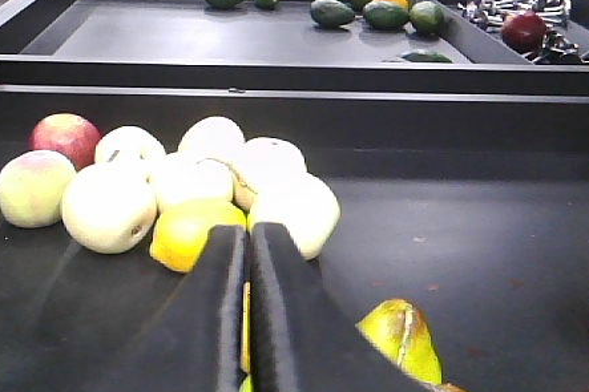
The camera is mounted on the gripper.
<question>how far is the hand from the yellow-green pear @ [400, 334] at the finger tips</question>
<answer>32.1 cm</answer>
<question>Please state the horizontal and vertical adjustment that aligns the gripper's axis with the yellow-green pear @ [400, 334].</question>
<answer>right by 9.8 cm, then down by 20.4 cm</answer>
